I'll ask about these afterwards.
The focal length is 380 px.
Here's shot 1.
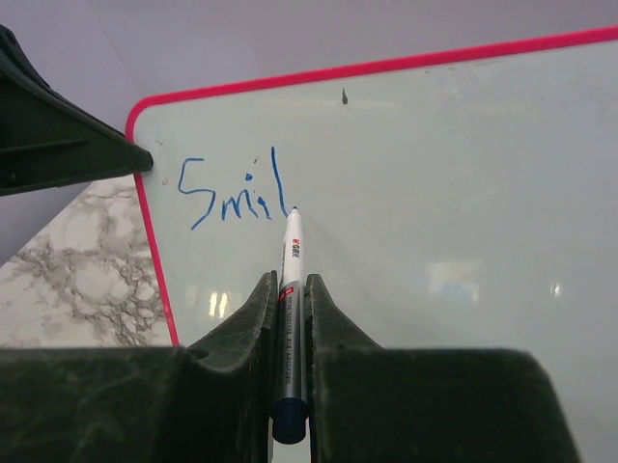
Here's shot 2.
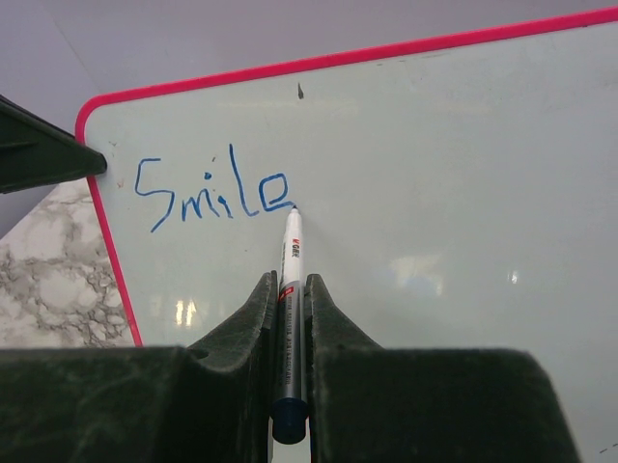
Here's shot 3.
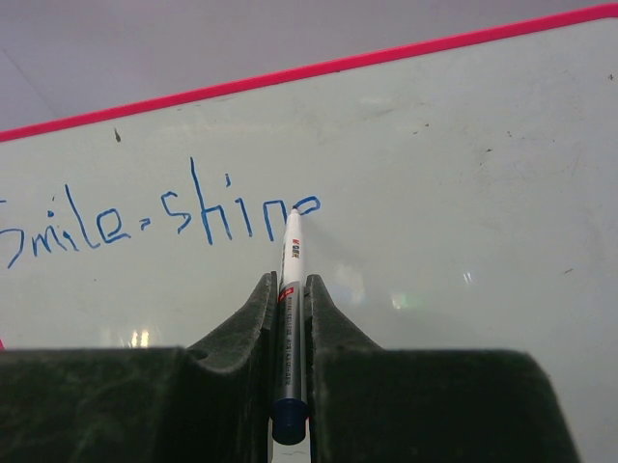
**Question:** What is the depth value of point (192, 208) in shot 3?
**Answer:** Approx. 20 centimetres

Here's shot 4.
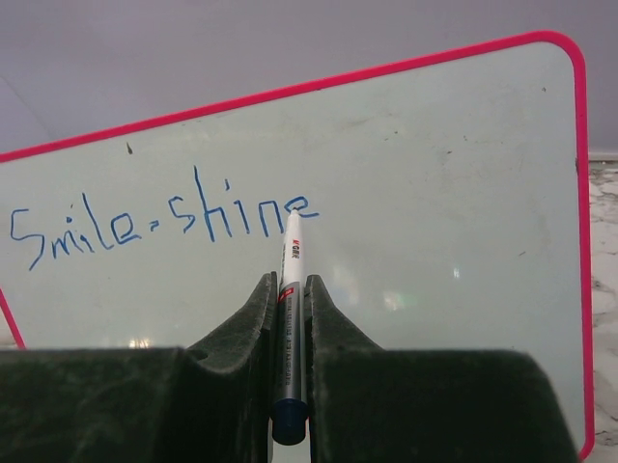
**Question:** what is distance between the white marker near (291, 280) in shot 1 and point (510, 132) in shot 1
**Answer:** Approx. 12 centimetres

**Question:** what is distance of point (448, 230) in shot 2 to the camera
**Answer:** Approx. 19 centimetres

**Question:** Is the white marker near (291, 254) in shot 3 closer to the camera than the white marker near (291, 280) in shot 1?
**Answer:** No

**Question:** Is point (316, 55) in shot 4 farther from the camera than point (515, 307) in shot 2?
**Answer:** Yes

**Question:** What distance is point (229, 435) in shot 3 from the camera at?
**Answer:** Approx. 6 centimetres

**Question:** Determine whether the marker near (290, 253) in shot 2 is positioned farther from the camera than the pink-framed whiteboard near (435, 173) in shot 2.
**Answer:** No

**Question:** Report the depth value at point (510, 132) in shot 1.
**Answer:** Approx. 17 centimetres

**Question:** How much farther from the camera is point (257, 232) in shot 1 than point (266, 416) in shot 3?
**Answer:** 14 centimetres

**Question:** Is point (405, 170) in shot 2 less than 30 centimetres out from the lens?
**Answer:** Yes

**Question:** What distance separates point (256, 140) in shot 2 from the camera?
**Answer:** Approx. 20 centimetres

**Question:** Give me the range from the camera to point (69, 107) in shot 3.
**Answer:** Approx. 74 centimetres

